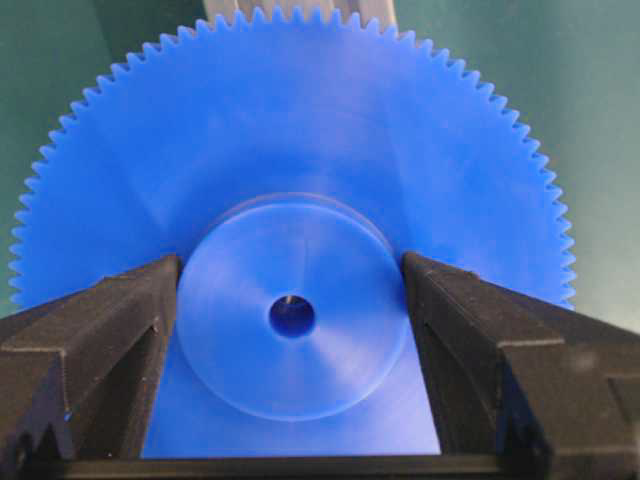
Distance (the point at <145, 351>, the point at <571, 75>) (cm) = 18.3
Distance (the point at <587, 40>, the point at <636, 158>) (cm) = 5.1
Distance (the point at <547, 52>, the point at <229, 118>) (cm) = 13.1
